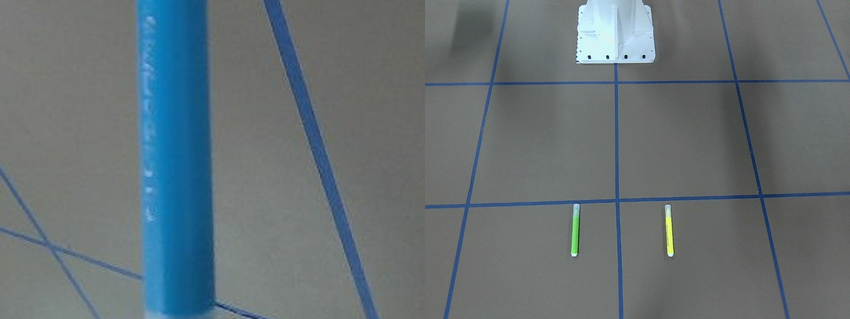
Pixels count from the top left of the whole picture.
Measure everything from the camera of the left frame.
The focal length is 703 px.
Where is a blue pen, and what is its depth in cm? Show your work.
Position in the image: (171, 125)
Opposite edges: (140, 147), (210, 145)
Apparent size = √((210 − 140)² + (147 − 145)²) = 70 px
Real size ≈ 1.4 cm
Depth = focal length × real size ÷ apparent size = 703 × 1.4 ÷ 70 = 14.1 cm
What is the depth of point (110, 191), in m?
0.663
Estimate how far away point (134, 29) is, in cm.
48.2
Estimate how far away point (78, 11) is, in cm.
50.5
